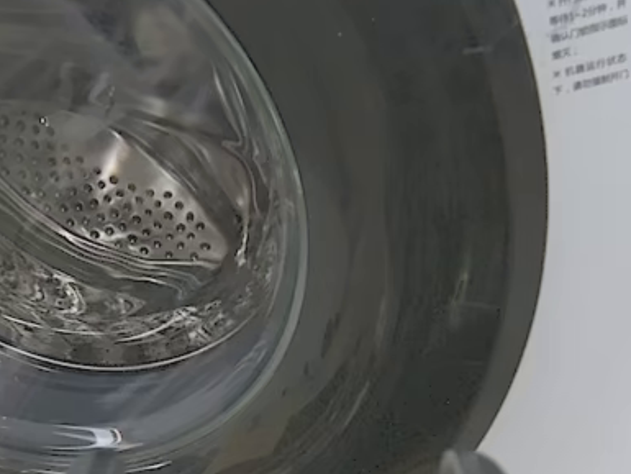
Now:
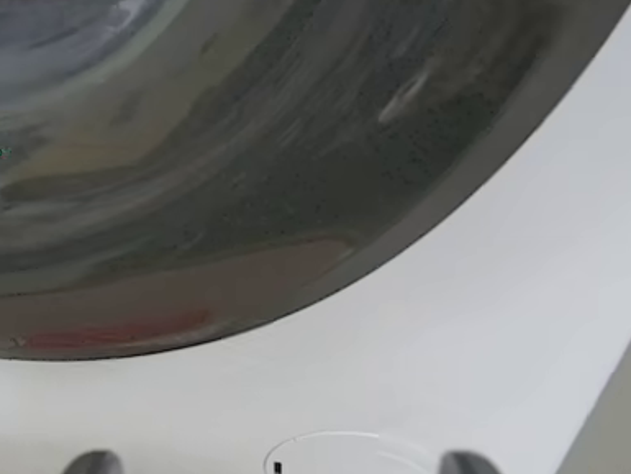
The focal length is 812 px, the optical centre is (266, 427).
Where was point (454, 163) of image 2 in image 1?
[480, 402]
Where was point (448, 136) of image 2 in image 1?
[470, 388]
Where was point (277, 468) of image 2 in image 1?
out of view
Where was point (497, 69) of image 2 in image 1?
[485, 343]
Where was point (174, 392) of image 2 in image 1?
out of view
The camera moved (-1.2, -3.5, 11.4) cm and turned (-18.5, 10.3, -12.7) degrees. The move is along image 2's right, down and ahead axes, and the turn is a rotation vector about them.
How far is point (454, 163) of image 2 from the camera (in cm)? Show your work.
Same point in image 1: (480, 402)
Lens distortion: small
Without the rotation = (480, 402) rotated by (18.5, -10.3, 12.7) degrees = (367, 168)
Disparity in x = 367 - 454 = -87 px
Pixels from centre = 367 - 266 = 101 px
Depth = (focal length × move right - pixels from centre × move ahead) / disparity = (812 × (-1.2) - 101 × 11.4) / (-87) = (-974.4 - 1151.4) / (-87) = -2125.8 / (-87) = 24.4 cm
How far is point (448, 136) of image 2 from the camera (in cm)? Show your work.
Same point in image 1: (470, 388)
Lens distortion: small
Without the rotation = (470, 388) rotated by (18.5, -10.3, 12.7) degrees = (361, 151)
Disparity in x = 361 - 448 = -87 px
Pixels from centre = 361 - 266 = 95 px
Depth = (focal length × move right - pixels from centre × move ahead) / disparity = (812 × (-1.2) - 95 × 11.4) / (-87) = (-974.4 - 1083) / (-87) = -2057.4 / (-87) = 23.6 cm
